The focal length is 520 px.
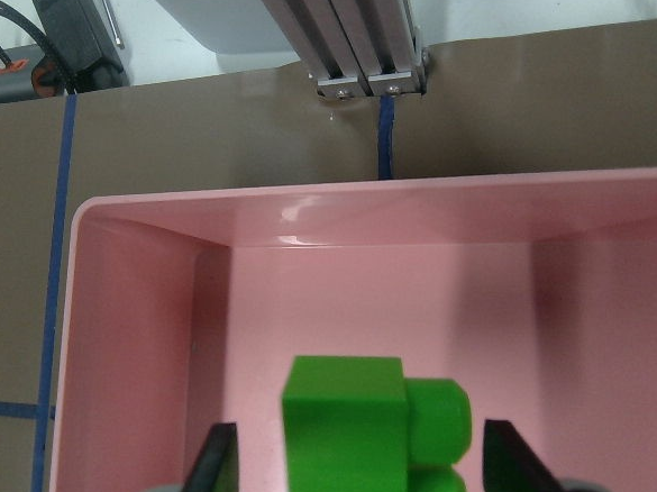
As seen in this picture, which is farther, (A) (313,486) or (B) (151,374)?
(B) (151,374)

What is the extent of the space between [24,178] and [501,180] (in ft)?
1.211

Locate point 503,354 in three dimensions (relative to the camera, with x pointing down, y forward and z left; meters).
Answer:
(0.060, 0.290, -0.097)

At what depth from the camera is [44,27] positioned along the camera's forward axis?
1.583 ft

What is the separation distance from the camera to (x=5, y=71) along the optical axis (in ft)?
1.590

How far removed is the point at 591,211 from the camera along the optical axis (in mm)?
232

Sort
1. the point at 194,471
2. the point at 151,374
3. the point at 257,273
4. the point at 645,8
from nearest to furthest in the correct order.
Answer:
the point at 194,471
the point at 151,374
the point at 257,273
the point at 645,8

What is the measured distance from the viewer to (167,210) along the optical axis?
0.258 meters

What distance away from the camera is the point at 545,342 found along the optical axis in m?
0.285

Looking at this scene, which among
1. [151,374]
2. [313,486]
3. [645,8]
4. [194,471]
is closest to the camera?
[194,471]

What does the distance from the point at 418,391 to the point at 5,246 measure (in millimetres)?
366

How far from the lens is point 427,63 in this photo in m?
0.322

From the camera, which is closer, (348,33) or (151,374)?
(348,33)

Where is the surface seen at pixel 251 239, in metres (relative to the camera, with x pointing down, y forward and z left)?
(-0.004, 0.321, 0.048)

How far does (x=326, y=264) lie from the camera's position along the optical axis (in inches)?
12.80

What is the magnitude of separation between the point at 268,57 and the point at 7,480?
1.255 feet

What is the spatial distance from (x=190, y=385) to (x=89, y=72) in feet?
1.001

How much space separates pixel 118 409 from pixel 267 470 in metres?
0.097

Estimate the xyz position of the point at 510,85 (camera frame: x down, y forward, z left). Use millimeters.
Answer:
(-95, 313, -108)

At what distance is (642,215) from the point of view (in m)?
0.235

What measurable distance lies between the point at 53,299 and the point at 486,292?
1.003ft

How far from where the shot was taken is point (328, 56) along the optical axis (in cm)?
29.4

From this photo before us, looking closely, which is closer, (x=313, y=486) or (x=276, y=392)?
(x=313, y=486)
